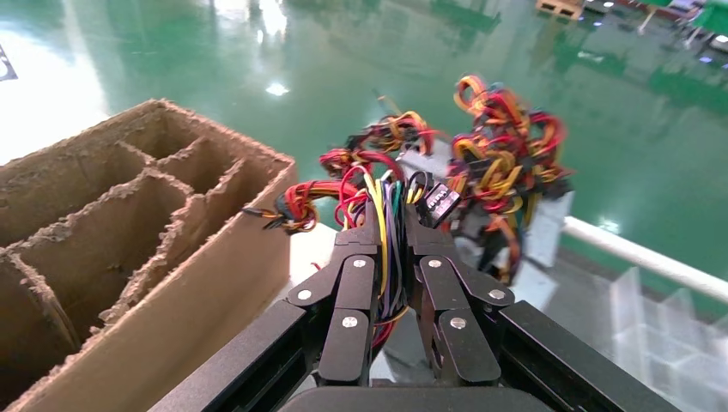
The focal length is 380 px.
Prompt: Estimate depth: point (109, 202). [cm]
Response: Looks like 45.7 cm.

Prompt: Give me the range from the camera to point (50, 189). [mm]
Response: About 469 mm from the camera.

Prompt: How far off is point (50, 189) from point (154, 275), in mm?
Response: Just about 208 mm.

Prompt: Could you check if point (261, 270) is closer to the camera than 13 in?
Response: No.

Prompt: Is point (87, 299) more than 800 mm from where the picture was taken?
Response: No.

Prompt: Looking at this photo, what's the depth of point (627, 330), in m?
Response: Estimated at 0.499 m.

